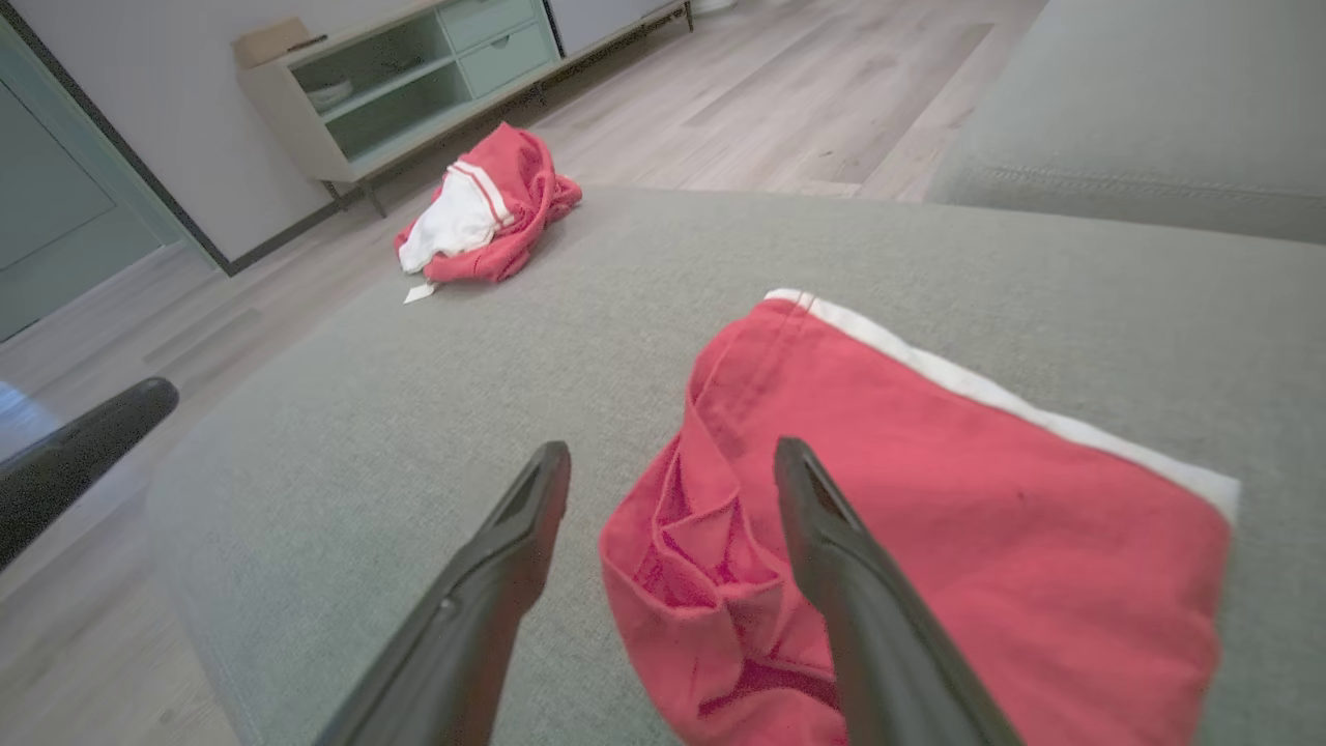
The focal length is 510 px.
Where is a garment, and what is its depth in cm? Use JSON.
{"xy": [503, 195], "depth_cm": 42.9}
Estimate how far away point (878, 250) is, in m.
0.31
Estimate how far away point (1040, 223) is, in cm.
29.9
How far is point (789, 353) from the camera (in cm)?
18.3
